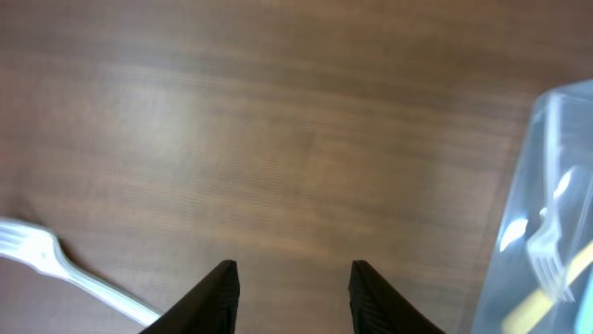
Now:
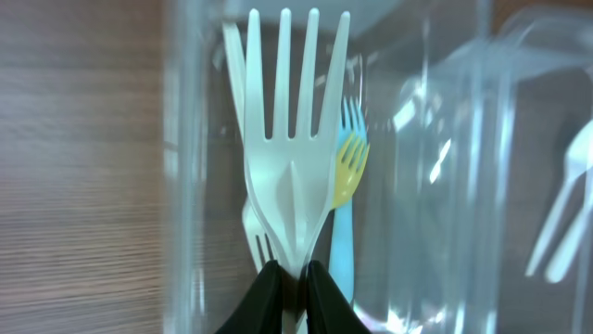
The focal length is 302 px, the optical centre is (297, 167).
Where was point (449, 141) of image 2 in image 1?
out of view
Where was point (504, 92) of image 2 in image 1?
out of view
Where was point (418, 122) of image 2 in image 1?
out of view
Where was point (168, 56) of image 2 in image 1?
[504, 108]
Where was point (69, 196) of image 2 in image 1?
[416, 198]
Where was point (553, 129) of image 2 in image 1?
out of view
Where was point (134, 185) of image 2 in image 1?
[458, 199]
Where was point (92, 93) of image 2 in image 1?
[449, 127]
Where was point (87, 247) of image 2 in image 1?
[417, 238]
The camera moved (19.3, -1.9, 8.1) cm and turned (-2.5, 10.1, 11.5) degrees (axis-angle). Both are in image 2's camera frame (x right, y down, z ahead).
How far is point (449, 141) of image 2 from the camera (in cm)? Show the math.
Match in image 1: out of view, so can't triangulate
Depth ≈ 25.3 cm
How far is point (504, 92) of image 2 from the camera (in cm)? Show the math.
Match in image 1: out of view, so can't triangulate
Depth ≈ 26.6 cm
